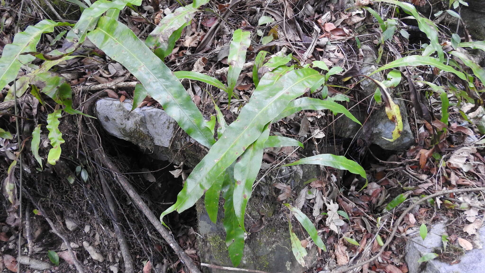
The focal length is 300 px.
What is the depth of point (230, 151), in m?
0.54
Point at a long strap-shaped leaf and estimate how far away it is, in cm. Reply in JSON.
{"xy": [243, 132], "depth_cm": 55.6}
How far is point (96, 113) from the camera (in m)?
0.79
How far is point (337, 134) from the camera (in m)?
0.85
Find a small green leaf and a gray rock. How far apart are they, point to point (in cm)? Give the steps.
Small green leaf: pixel (420, 62), depth ≈ 71.2 cm
Gray rock: pixel (148, 130), depth ≈ 77.6 cm
Gap in the image plane ≈ 69.1 cm
Depth gap = 77.6 - 71.2 = 6.4 cm
Straight-line distance = sqrt(gap in the image plane^2 + depth gap^2) = sqrt(69.1^2 + 6.4^2) = 69.4 cm
